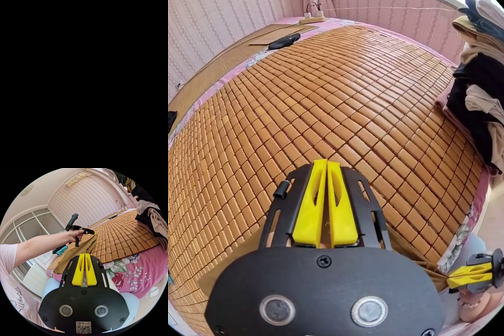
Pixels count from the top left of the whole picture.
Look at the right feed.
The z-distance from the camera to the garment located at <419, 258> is 18 cm.
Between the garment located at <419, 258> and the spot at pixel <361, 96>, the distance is 38 cm.
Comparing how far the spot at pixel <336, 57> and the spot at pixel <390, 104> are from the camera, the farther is the spot at pixel <336, 57>.
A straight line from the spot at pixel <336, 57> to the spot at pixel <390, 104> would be 28 cm long.
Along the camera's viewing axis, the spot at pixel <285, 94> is 31 cm out.
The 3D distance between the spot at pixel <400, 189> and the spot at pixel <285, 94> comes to 37 cm.
